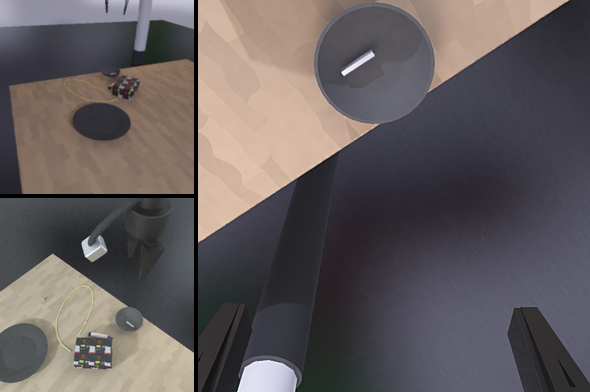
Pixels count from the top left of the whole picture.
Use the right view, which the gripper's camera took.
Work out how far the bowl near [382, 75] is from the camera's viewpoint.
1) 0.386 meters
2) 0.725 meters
1
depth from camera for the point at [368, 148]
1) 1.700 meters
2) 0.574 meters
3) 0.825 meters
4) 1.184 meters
4
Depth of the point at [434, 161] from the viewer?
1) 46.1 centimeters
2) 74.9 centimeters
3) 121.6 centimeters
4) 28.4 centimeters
3
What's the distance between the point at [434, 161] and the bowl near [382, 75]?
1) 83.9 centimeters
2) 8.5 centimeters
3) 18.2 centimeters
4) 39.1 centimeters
1
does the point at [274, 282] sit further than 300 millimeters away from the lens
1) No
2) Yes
2
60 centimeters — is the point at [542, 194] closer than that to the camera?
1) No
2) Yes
1
